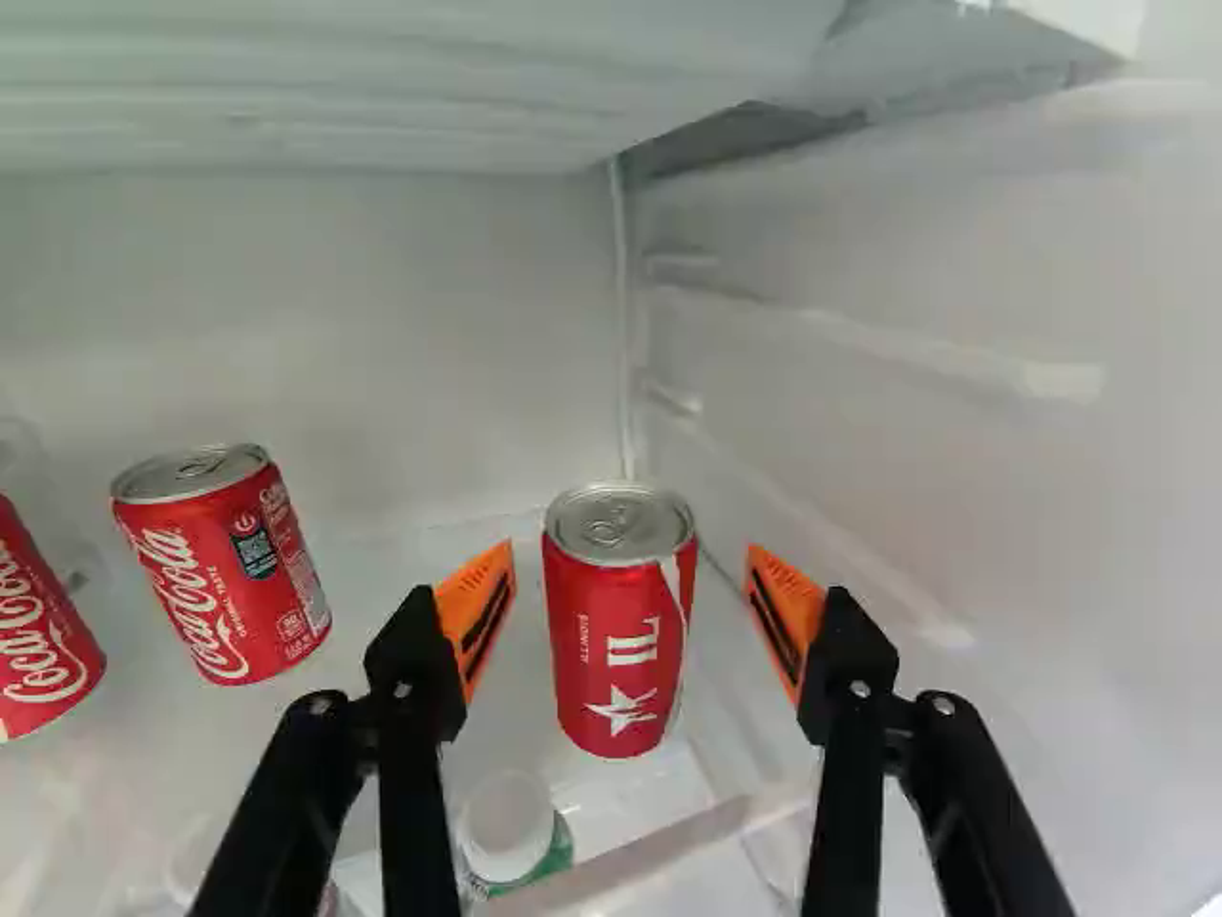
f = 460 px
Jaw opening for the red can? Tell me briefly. The red can is roughly 5.2 cm across.
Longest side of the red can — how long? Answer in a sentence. In the real world, the longest dimension of the red can is about 11.1 cm.
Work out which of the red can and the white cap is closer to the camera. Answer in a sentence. Comparing how far the red can and the white cap are from the camera, the nearer is the red can.
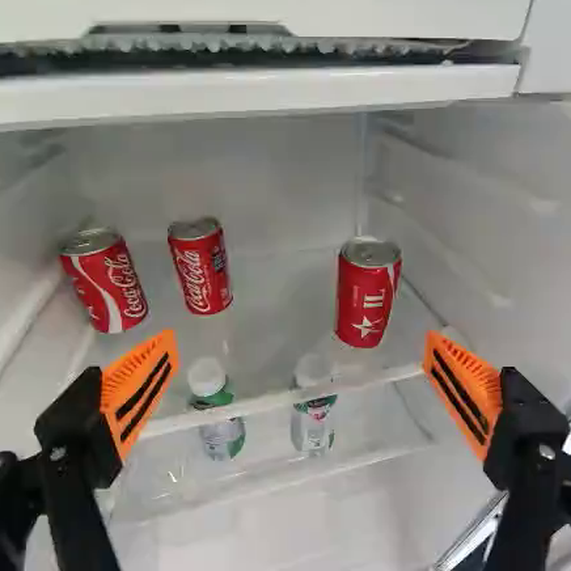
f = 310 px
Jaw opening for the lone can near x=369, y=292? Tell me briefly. The lone can near x=369, y=292 is roughly 5.5 cm across.
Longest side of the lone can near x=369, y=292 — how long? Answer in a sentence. In the real world, the longest dimension of the lone can near x=369, y=292 is about 11.1 cm.
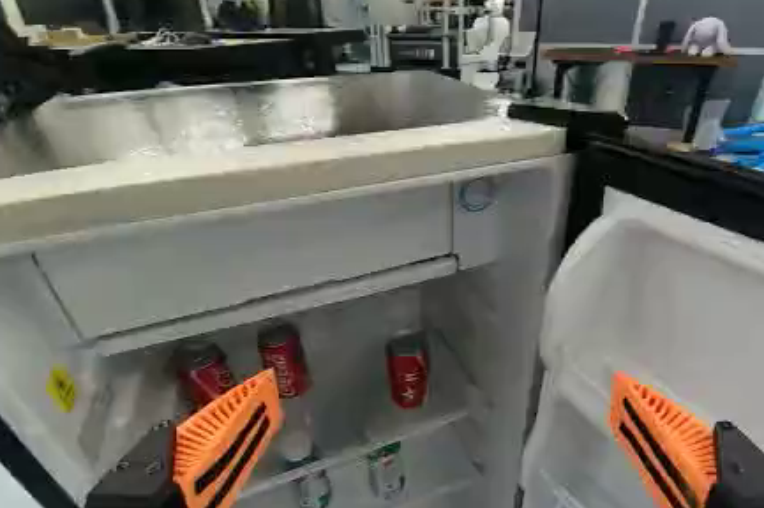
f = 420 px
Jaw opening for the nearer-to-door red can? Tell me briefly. The nearer-to-door red can is roughly 5.8 cm across.
